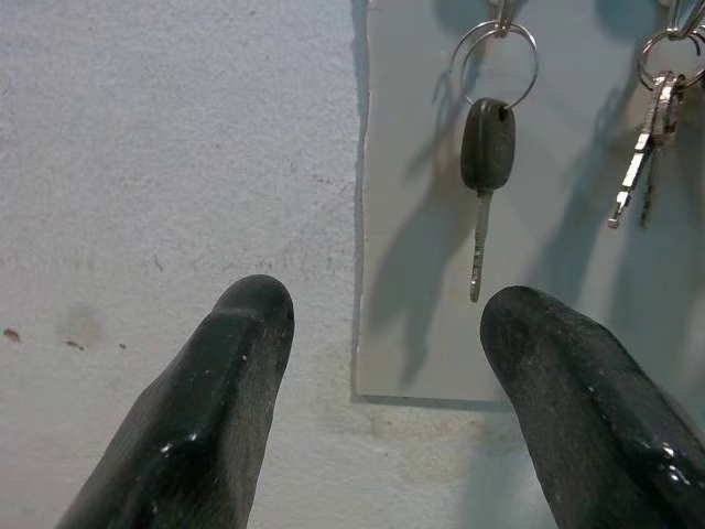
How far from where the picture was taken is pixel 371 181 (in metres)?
0.200

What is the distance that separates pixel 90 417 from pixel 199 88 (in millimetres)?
201

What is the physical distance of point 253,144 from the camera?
0.202m

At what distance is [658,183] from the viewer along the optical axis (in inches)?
7.36

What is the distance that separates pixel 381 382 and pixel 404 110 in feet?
0.444

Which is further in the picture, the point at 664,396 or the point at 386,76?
the point at 386,76

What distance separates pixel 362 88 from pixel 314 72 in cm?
2.2

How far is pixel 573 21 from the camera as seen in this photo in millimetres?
171

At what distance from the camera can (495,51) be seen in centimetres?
17.7

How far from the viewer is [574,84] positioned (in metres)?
0.178

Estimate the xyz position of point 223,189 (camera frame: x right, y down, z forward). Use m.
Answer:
(-0.062, -0.036, 0.210)

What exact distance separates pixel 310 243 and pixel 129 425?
6.14 inches

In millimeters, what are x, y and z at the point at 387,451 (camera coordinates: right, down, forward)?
(18, 105, 251)

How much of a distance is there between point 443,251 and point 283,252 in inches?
3.00

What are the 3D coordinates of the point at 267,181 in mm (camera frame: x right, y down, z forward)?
(-41, -39, 207)

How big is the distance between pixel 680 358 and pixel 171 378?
0.235 metres

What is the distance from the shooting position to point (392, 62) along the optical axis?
0.599 ft

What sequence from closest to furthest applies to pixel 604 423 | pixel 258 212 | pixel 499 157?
pixel 604 423
pixel 499 157
pixel 258 212

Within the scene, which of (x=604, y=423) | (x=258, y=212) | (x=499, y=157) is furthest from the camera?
(x=258, y=212)

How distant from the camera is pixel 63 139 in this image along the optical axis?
8.25 inches

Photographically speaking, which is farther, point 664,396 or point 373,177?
point 373,177

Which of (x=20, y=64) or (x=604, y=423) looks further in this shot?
(x=20, y=64)

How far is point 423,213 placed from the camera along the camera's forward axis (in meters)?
0.202
